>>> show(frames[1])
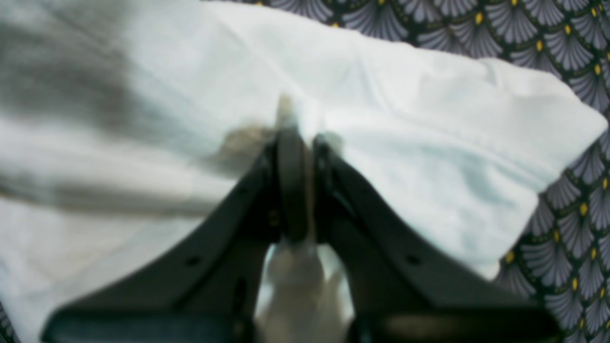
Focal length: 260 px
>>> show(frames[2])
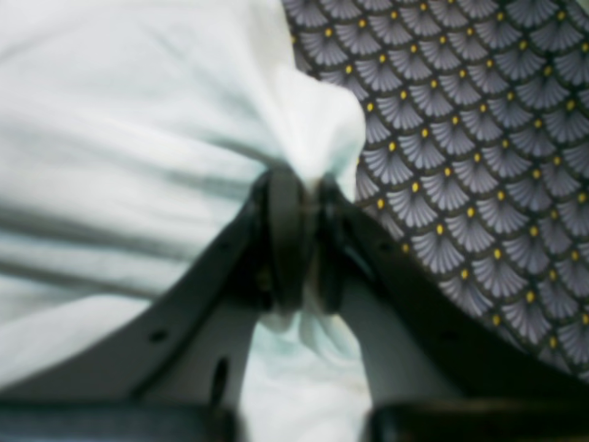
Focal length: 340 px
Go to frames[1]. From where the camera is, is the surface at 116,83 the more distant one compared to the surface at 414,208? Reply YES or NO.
NO
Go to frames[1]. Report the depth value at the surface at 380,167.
122 millimetres
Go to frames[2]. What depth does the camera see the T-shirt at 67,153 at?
136 millimetres
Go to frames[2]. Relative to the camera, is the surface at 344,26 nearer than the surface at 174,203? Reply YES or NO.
NO
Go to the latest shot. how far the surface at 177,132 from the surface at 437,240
146 millimetres
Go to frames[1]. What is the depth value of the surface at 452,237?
122 millimetres
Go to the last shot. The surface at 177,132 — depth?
140 millimetres
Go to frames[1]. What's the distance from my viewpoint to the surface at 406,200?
123 millimetres
